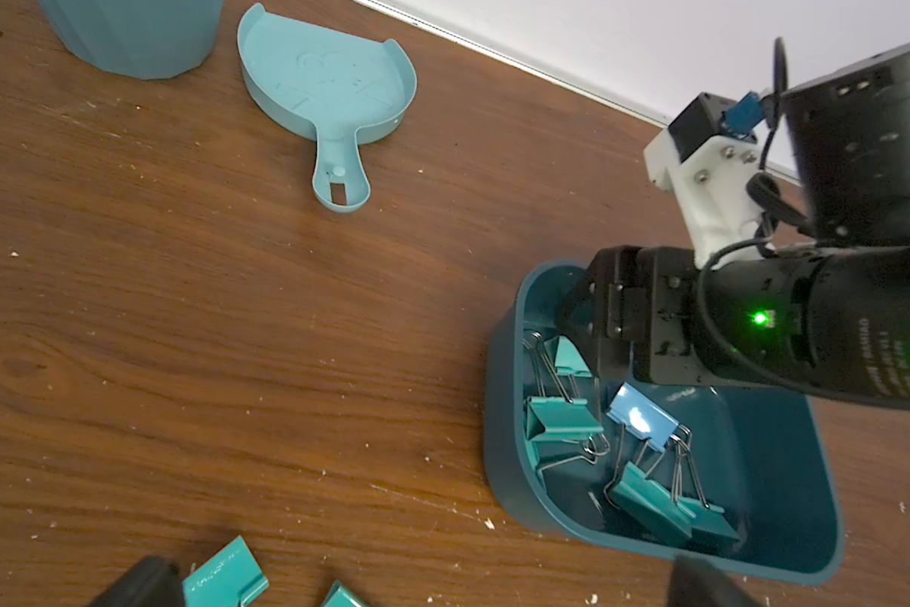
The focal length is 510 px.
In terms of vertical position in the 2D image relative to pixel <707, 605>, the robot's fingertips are further up.
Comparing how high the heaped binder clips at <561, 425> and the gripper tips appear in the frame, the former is higher.
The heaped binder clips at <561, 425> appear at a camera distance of 34cm.
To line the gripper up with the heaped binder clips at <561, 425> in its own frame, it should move 10cm right and 15cm down.
